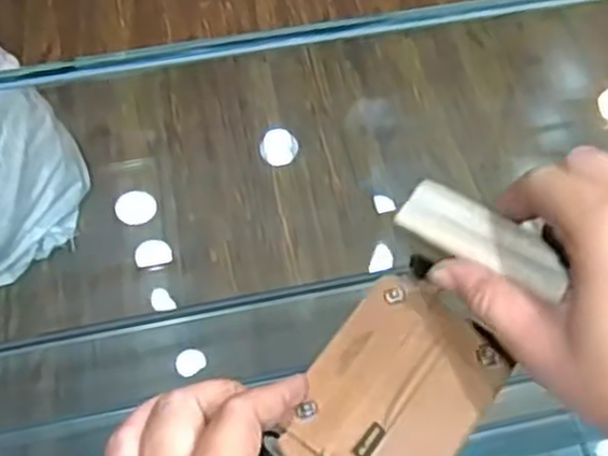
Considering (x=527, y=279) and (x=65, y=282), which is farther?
(x=65, y=282)

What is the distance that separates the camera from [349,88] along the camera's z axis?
7.155ft

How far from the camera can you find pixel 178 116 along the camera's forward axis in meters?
2.146

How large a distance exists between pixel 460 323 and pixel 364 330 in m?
0.049

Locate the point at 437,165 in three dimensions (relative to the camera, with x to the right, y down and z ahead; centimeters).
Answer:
(33.6, -15.9, 202.0)

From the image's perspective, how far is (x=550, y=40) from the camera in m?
2.315

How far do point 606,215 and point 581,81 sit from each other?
7.639 feet

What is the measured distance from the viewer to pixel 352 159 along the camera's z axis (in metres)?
2.015

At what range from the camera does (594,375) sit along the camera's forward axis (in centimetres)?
31.3

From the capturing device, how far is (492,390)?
1.287 feet

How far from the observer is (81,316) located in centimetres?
179.9

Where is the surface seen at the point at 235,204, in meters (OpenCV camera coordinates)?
(-0.164, -0.056, 1.955)

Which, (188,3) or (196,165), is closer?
(196,165)

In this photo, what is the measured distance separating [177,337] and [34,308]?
0.316m

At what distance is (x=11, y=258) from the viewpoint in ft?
5.952

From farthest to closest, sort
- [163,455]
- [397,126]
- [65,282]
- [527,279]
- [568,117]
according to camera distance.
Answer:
[568,117]
[397,126]
[65,282]
[527,279]
[163,455]

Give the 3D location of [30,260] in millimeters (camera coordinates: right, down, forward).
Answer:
(-621, 73, 1889)

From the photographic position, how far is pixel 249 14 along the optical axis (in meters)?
2.383

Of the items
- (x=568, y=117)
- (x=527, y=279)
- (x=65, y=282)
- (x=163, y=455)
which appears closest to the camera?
(x=163, y=455)

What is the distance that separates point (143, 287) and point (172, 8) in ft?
3.139

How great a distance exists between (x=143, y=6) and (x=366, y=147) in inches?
35.27

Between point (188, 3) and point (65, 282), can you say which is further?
point (188, 3)

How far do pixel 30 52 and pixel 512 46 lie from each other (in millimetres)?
1384
